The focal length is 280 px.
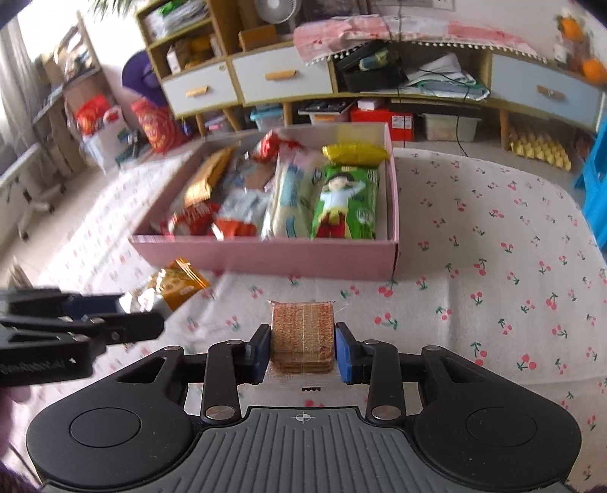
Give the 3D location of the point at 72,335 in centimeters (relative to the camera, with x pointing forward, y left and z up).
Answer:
(9.3, 10.5, -3.3)

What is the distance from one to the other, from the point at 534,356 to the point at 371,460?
0.631 feet

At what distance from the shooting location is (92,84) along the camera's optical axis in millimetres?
1233

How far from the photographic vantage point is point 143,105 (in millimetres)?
1136

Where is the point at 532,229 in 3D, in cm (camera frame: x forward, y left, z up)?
(21.8, -23.3, 3.2)

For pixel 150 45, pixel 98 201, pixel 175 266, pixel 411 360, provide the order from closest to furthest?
pixel 411 360 → pixel 175 266 → pixel 98 201 → pixel 150 45

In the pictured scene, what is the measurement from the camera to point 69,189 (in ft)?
5.321

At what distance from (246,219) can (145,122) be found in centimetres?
143.8

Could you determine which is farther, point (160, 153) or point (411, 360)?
point (160, 153)

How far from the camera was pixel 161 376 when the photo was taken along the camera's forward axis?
68 millimetres

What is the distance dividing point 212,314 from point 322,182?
156mm

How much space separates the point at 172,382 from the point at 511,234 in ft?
0.948

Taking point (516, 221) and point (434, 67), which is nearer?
point (516, 221)

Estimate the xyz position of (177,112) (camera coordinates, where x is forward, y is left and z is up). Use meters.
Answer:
(1.097, 0.593, 0.696)

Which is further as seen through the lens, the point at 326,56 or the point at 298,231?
the point at 326,56

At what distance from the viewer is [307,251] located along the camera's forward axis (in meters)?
0.207

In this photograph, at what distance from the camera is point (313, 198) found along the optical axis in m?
0.251

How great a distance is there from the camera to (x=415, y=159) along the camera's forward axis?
319mm

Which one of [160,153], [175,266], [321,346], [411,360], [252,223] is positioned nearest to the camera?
[411,360]

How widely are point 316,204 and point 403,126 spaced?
0.848m

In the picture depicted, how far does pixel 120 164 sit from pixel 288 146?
5.607 ft

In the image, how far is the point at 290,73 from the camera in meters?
0.843

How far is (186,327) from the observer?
0.223 meters
